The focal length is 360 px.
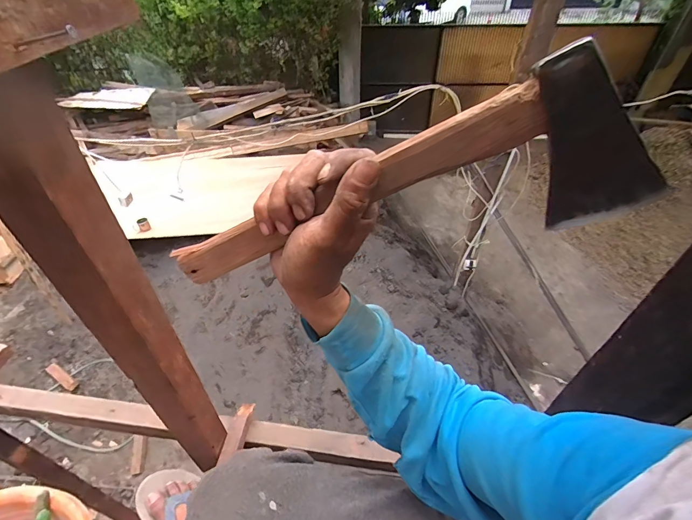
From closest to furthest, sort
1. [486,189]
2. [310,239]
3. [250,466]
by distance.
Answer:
[310,239] < [250,466] < [486,189]

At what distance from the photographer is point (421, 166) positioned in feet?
0.743

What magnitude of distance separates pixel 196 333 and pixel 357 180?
2.782 m

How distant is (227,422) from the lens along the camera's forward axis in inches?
31.86

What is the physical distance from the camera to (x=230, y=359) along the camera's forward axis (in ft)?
8.462

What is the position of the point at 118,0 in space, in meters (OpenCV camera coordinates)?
(-0.196, -0.224, 0.311)

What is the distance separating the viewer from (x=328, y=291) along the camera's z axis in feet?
0.926

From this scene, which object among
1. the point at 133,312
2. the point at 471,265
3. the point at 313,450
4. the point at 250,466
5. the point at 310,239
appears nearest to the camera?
the point at 310,239

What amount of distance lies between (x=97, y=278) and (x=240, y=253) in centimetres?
18.6

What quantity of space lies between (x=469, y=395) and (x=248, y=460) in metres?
0.228

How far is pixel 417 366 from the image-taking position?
1.158 feet

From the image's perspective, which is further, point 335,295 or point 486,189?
point 486,189

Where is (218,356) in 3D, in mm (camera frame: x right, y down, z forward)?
(-932, 700, 2618)

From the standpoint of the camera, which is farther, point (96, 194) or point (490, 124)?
point (96, 194)

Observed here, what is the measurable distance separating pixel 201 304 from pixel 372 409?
258.8cm

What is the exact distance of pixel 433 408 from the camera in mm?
345

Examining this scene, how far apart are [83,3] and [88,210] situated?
0.172 meters

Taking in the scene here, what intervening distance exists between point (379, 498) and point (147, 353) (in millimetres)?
336

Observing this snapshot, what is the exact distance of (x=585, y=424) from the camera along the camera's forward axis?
0.873 feet

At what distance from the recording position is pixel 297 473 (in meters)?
0.364

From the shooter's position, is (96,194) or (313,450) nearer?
(96,194)

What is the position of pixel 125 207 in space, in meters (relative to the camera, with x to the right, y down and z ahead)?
(-1.519, -0.363, 2.482)

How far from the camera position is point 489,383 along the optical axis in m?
2.524
